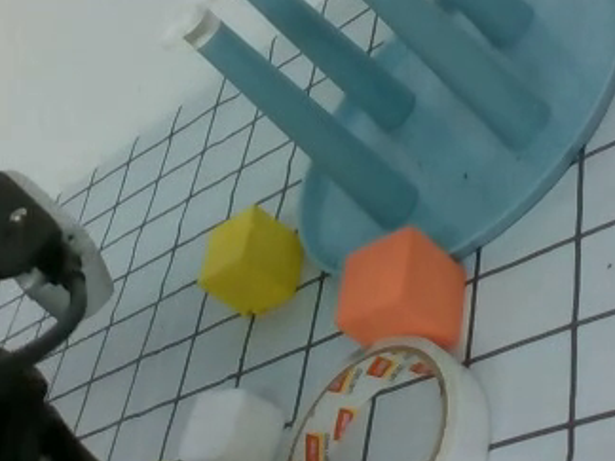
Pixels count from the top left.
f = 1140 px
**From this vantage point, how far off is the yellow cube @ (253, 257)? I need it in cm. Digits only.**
47.4

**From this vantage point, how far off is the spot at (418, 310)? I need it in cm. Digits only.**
39.4

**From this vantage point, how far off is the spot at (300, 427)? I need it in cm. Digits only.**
41.7

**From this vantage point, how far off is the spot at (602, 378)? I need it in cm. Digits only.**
35.2

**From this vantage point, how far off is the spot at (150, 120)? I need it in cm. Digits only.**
71.9

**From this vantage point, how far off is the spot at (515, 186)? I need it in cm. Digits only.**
42.4

